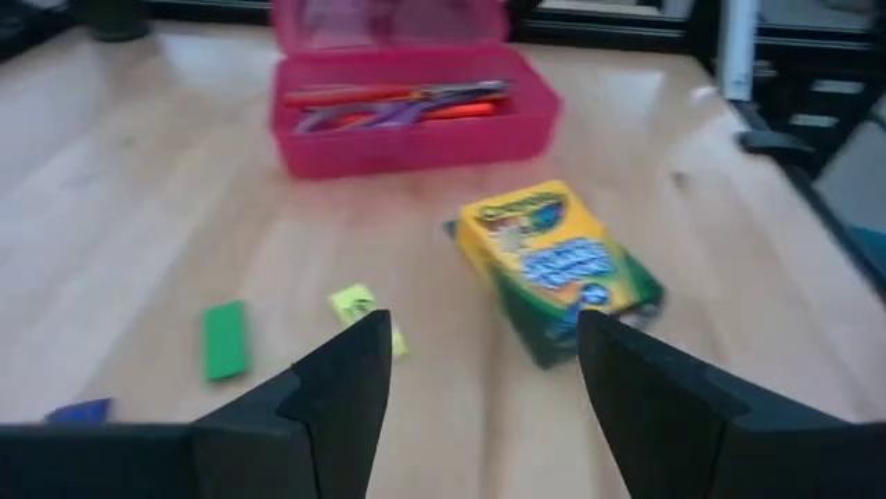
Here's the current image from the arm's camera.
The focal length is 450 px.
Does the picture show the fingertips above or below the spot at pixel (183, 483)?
The fingertips appear above the spot at pixel (183, 483) in the picture.

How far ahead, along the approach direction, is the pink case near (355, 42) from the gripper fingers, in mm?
361 mm ahead.

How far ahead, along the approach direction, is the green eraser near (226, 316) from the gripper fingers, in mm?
108 mm ahead.

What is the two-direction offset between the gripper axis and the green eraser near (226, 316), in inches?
Shift 4.9 in left and 2.1 in down.

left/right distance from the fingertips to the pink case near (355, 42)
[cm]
Should be 9.7 cm left.

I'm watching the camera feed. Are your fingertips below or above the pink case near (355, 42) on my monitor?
In the picture, the fingertips are below the pink case near (355, 42).

